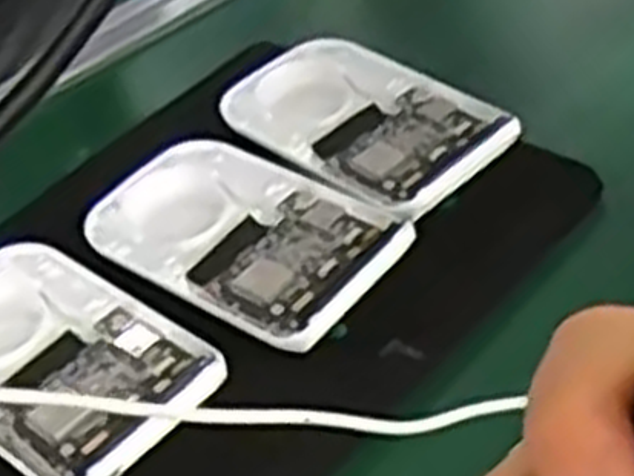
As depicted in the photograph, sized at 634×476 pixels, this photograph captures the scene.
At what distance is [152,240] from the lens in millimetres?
618

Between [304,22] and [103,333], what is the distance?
339 mm

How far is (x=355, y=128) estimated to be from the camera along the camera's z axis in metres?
0.674

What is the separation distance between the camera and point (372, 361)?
0.544 metres

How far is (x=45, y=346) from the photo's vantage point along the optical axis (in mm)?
579

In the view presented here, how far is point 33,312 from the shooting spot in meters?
0.592

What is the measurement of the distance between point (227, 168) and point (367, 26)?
0.279 metres

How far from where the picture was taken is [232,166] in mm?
647

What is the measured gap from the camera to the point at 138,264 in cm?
60.3

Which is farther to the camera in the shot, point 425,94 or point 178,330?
point 425,94

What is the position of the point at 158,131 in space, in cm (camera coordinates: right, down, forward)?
(-8.5, -5.7, 67.0)

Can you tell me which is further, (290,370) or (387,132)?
(387,132)

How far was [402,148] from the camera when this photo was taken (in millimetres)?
646

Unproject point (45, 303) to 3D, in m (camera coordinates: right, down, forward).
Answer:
(-0.131, 0.032, 0.594)

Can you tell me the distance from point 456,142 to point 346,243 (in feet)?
0.305

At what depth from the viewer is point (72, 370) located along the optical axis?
56.0 centimetres

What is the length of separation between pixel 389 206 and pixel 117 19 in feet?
0.906

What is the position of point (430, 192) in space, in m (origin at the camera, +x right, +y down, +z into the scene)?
(0.055, -0.022, 0.599)

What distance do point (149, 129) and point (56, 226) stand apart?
8.4 centimetres

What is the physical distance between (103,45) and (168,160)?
15.9 centimetres

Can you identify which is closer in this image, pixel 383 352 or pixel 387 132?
pixel 383 352
